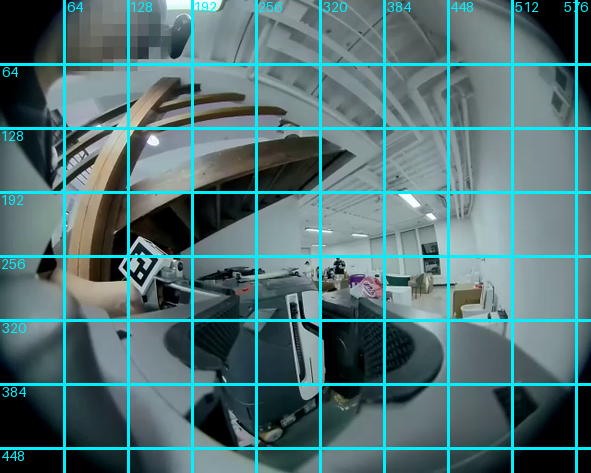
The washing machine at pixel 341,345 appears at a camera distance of 0.8 m.
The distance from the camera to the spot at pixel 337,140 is 1.2 m.
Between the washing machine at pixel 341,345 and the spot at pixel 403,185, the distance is 2.8 m.
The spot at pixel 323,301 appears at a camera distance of 1.0 m.
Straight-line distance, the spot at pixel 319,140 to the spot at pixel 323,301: 1.4 m.
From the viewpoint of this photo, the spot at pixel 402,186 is 2.2 m away.
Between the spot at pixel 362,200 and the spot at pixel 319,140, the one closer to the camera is the spot at pixel 319,140.
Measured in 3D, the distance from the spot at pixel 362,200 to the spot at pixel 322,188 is 1.4 m.
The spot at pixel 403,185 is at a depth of 2.2 m.
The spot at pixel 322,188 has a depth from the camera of 2.1 m.
